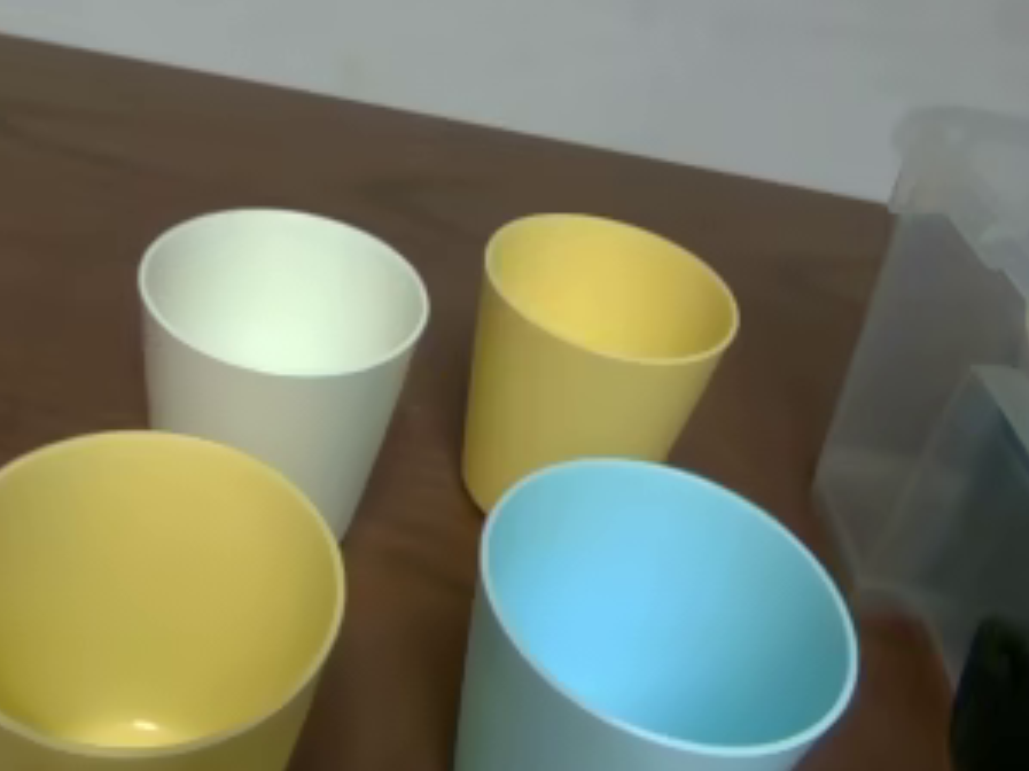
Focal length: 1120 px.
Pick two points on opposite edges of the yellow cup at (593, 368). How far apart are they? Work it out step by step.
Actual size ≈ 6.5 cm
Edges: (477, 354), (706, 383)
Apparent size = √((706 − 477)² + (383 − 354)²) = 231 px
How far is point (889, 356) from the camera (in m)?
0.356
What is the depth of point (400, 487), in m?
0.366
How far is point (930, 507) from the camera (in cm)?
32.5
